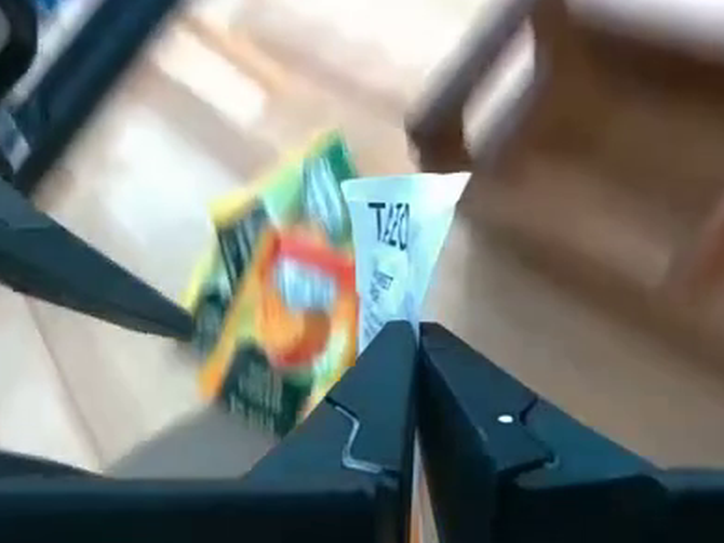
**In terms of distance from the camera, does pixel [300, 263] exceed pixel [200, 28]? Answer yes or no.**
no

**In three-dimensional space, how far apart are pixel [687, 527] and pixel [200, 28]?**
Approximately 42.0 cm.

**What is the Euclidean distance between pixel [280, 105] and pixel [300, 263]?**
~10.8 cm

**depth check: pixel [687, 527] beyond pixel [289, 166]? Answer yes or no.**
no

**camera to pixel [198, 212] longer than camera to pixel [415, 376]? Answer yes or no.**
yes

